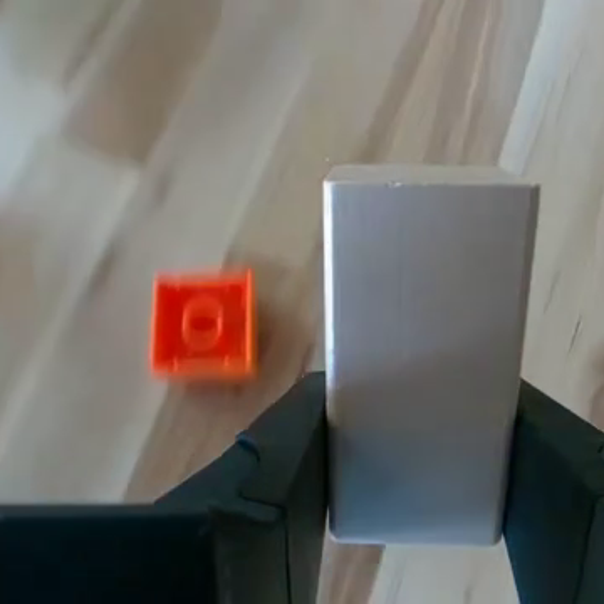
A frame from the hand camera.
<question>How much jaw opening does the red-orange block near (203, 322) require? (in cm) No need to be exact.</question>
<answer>3 cm</answer>
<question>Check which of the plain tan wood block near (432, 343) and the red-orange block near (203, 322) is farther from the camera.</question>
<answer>the red-orange block</answer>
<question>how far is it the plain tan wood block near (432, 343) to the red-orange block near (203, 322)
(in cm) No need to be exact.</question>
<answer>12 cm</answer>
